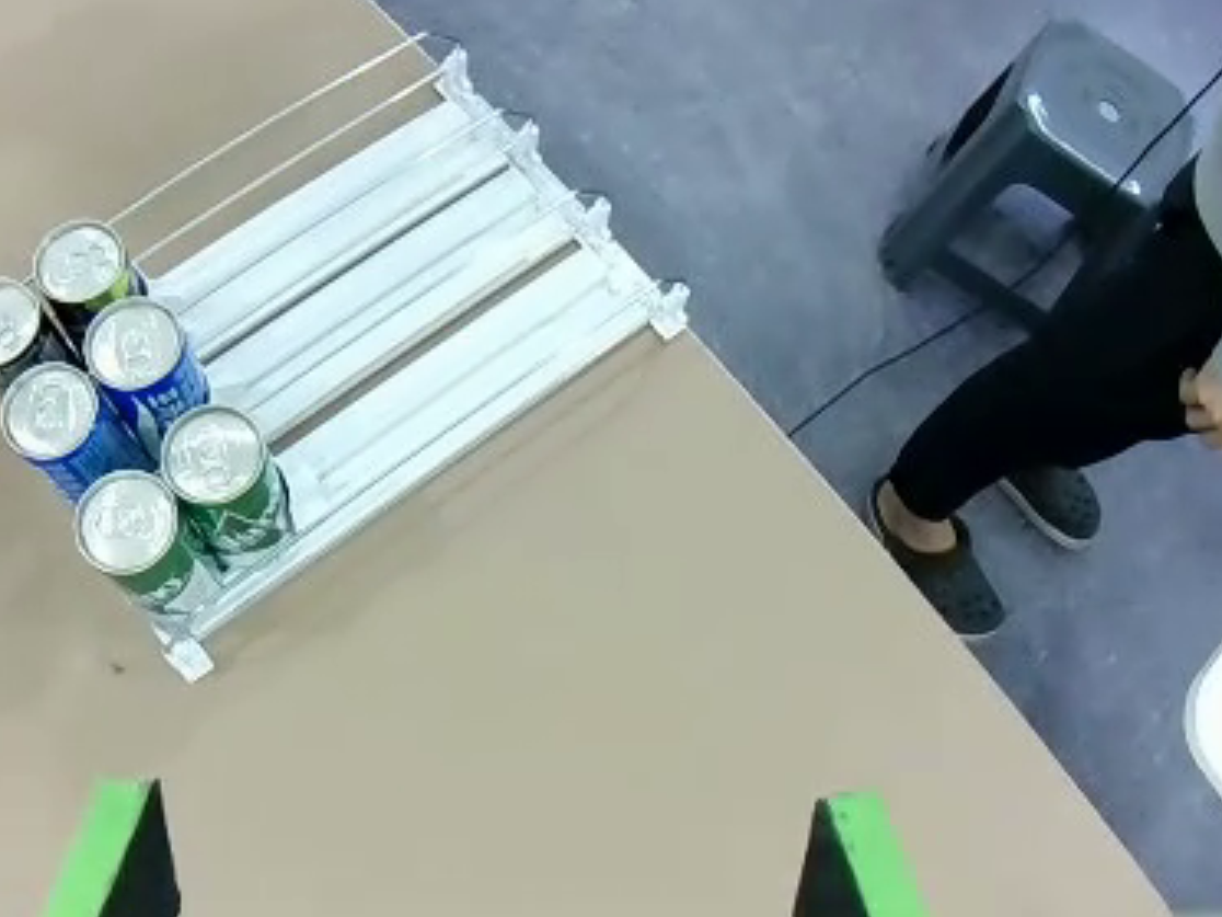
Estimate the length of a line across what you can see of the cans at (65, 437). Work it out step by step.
Real span ≈ 5.0 cm
Edge pixels: (33, 466), (108, 402)
Span in the image = sqrt((108 - 33)^2 + (466 - 402)^2) = 99 px
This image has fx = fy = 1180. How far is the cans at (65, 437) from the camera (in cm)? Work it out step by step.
Distance = focal length * real span / span in the image = 1180 * 5.0 / 99 = 59.6 cm
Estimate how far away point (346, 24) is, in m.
0.812
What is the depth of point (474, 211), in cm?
75.9
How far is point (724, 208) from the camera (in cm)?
178.2
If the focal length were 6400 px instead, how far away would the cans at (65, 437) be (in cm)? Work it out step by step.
Distance = focal length * real span / span in the image = 6400 * 5.0 / 99 = 323.2 cm
